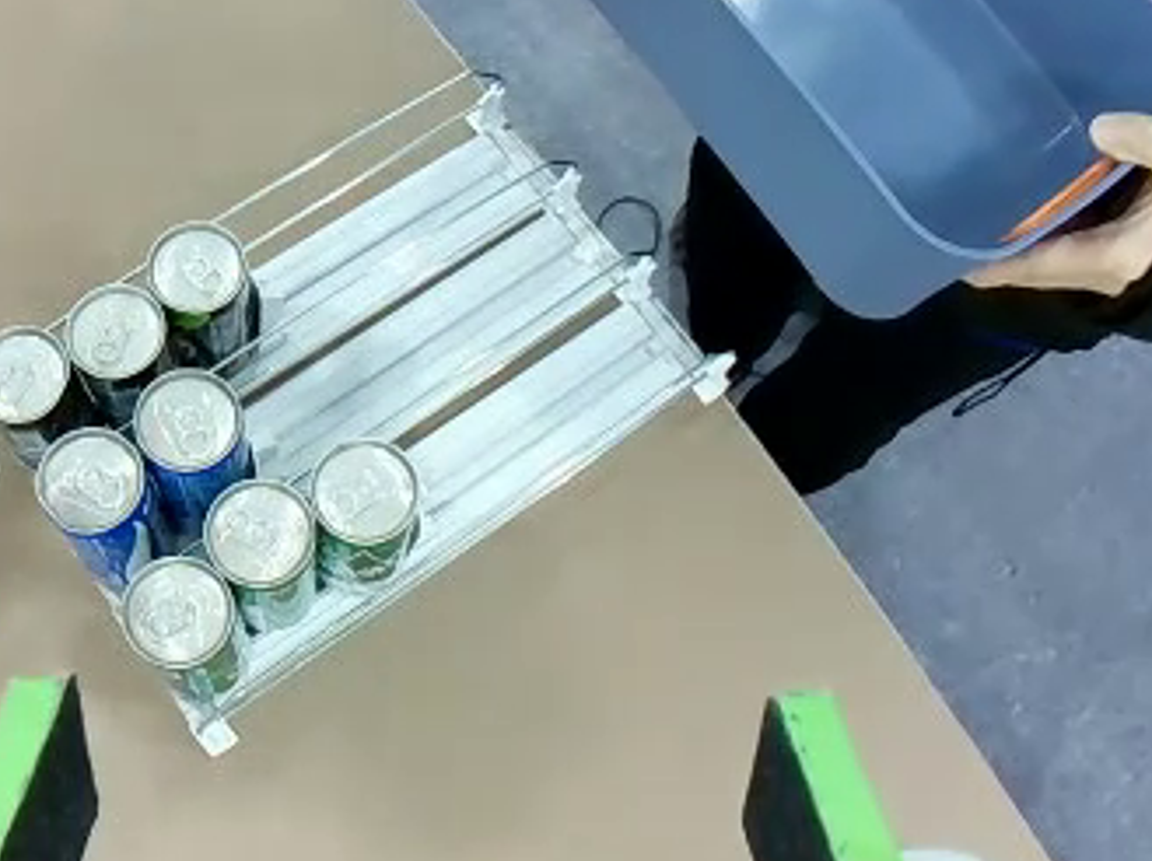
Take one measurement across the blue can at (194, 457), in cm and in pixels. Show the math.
Actual size ≈ 4.8 cm
Edges: (148, 468), (246, 445)
Apparent size = √((246 - 148)² + (468 - 445)²) = 101 px
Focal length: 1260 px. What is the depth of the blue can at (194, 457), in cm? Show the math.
Depth = focal length × actual size / apparent size = 1260 × 4.8 / 101 = 59.9 cm
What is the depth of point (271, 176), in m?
0.800
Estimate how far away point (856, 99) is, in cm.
56.7
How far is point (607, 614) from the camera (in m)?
0.707
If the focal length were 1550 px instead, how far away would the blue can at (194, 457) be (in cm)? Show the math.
Depth = focal length × actual size / apparent size = 1550 × 4.8 / 101 = 73.7 cm
